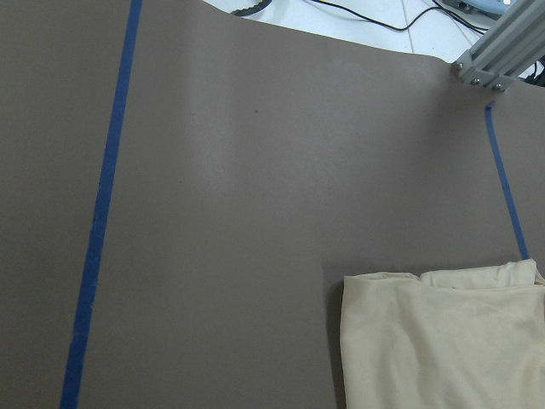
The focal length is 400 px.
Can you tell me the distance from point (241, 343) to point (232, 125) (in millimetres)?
187

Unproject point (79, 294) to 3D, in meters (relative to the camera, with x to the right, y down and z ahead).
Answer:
(-0.131, 0.059, 0.268)

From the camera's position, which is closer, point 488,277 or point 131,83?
point 131,83

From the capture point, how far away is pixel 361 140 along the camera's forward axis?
0.393 meters

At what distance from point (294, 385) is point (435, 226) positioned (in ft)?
0.659

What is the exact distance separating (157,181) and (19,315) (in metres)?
0.131

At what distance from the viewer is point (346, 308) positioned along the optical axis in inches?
12.51

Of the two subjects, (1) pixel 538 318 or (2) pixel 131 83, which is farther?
(1) pixel 538 318

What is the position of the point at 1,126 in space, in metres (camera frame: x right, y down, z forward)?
(-0.205, -0.061, 0.297)

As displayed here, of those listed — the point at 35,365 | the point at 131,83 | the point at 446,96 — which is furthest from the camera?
the point at 446,96

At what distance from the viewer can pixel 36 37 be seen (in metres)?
0.335

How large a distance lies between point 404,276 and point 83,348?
0.257m

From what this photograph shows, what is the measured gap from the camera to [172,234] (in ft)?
0.993

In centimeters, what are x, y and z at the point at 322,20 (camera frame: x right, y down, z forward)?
(7.6, -28.5, 60.6)

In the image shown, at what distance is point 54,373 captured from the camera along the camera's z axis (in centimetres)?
24.6

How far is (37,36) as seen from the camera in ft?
1.102

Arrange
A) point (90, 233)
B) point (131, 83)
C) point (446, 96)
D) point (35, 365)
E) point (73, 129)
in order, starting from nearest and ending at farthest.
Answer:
point (35, 365) → point (90, 233) → point (73, 129) → point (131, 83) → point (446, 96)

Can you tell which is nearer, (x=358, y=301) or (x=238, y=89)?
(x=358, y=301)

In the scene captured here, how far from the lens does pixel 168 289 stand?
0.286 metres

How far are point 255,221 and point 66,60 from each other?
8.29 inches

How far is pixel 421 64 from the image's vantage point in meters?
0.463

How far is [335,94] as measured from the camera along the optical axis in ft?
1.338

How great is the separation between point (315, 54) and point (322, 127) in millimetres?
92
